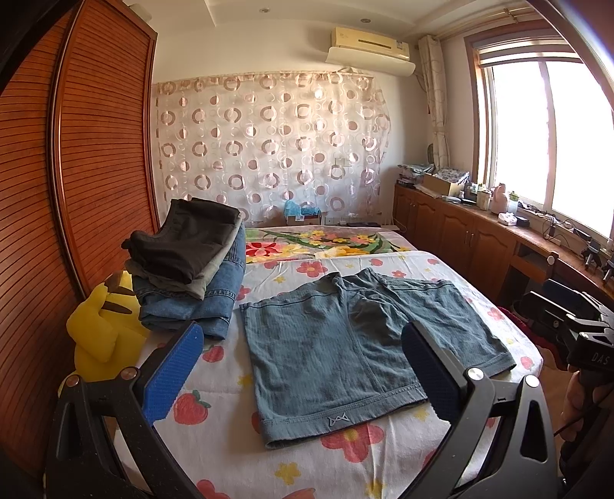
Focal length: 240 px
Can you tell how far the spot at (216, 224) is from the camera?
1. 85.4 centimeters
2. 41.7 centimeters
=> 2
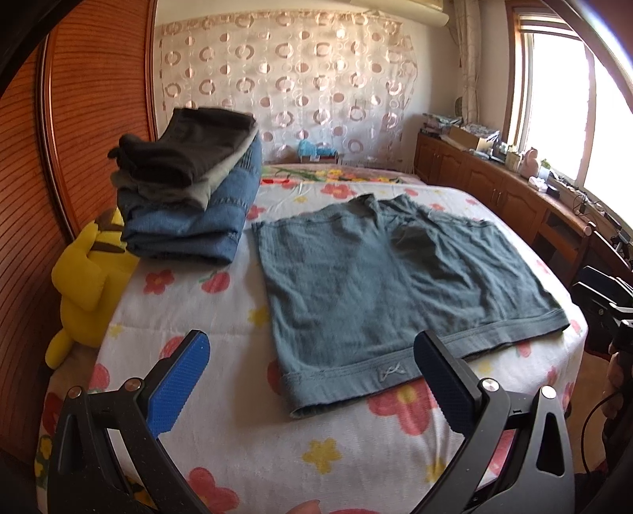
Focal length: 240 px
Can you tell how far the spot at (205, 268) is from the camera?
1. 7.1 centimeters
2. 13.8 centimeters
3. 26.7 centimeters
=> 3
